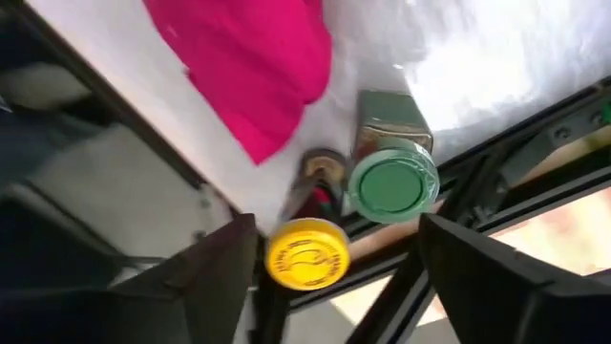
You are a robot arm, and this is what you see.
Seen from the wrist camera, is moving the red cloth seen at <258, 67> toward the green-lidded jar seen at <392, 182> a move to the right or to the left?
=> right
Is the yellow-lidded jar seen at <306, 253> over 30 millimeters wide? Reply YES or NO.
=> YES
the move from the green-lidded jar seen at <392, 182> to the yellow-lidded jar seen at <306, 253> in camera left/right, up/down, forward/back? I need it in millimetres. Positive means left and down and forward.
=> [42, 43, 30]
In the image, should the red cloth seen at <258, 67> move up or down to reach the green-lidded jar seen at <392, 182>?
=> down
